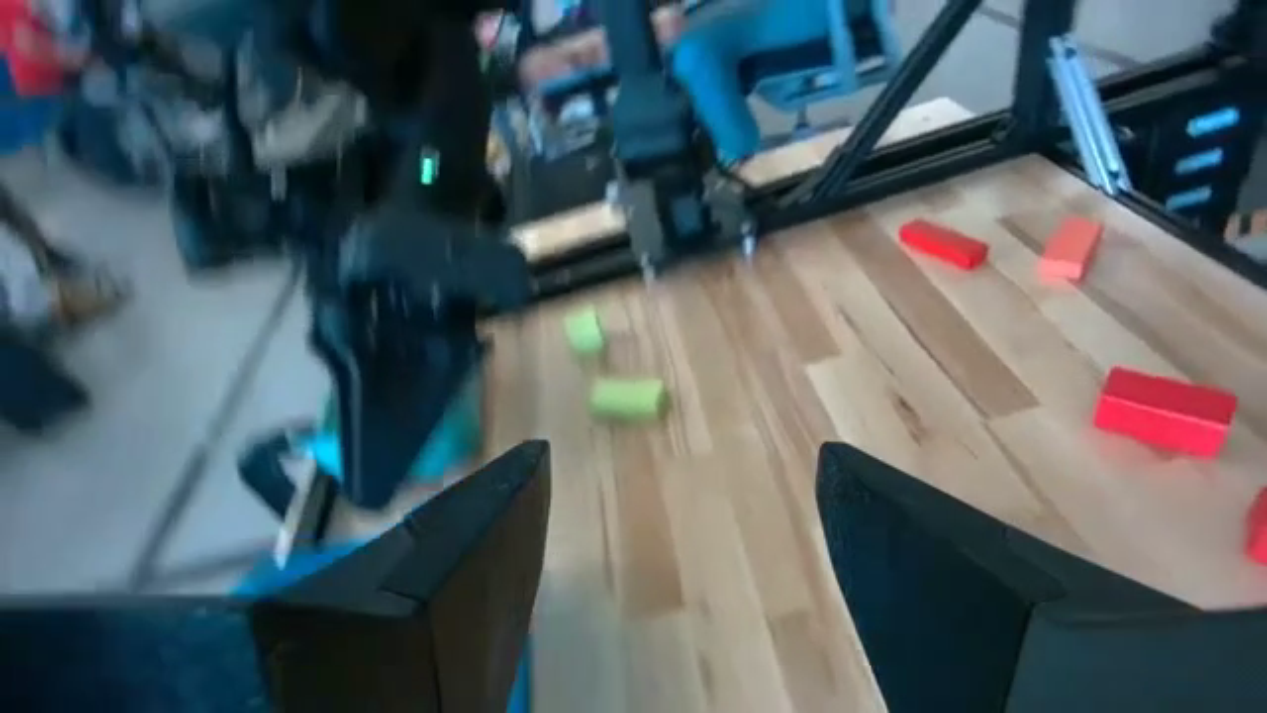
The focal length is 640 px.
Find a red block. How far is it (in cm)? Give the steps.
Pixel: (1172, 414)
Opposite edges: (1156, 446), (1172, 381)
Size in the image = sqrt((1172 - 1156)^2 + (446 - 381)^2) = 67 px
Actual size ≈ 4.0 cm
Distance from the camera = focal length * actual size / size in the image = 640 * 4.0 / 67 = 38.2 cm
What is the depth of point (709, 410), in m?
0.51
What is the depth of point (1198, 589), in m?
0.33
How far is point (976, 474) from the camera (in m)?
0.41
